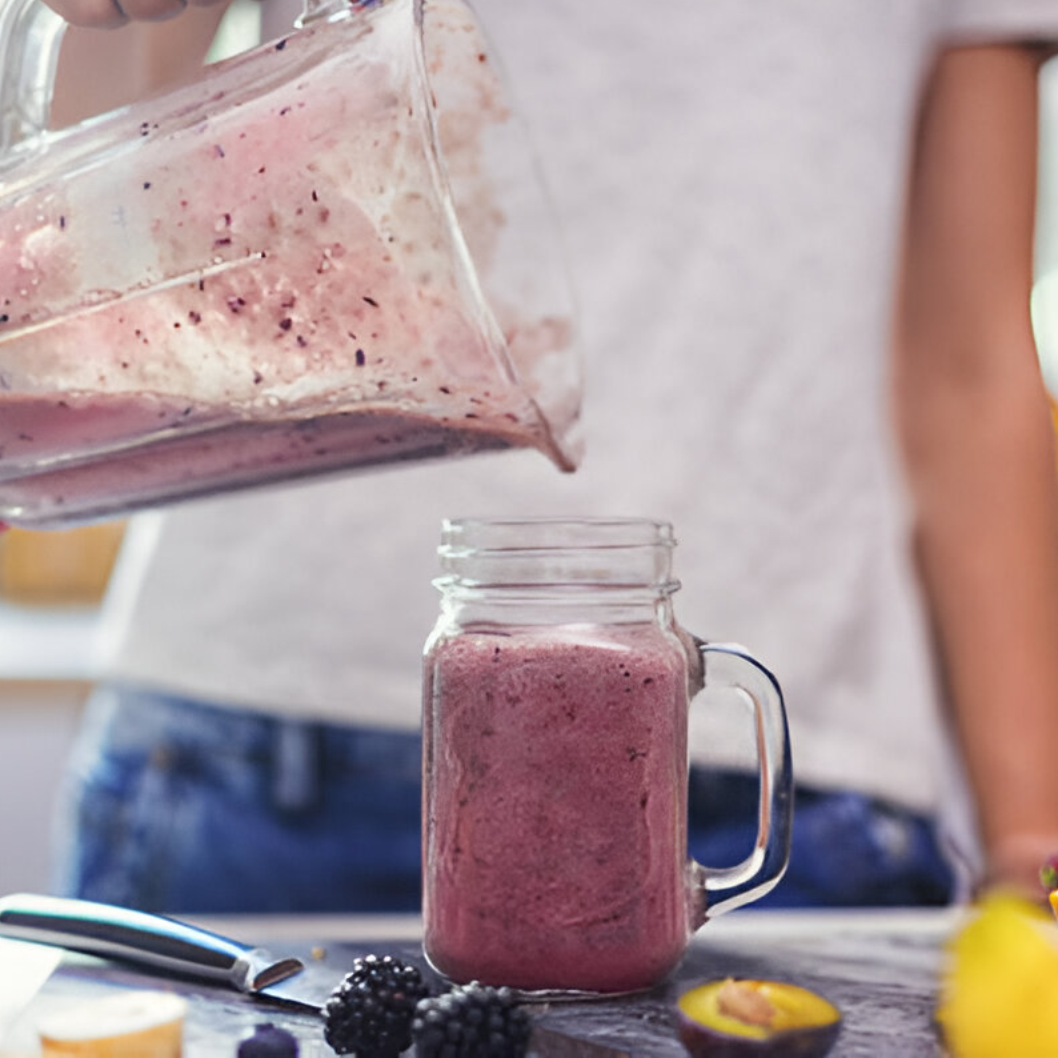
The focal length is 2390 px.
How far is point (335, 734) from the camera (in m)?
0.973
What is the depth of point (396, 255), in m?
0.680
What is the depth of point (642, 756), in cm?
71.8
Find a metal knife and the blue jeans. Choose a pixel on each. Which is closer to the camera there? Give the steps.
Metal knife: at (161, 948), depth ≈ 75.6 cm
Blue jeans: at (363, 818), depth ≈ 96.9 cm
Compare the depths: 75.6 < 96.9
Answer: metal knife
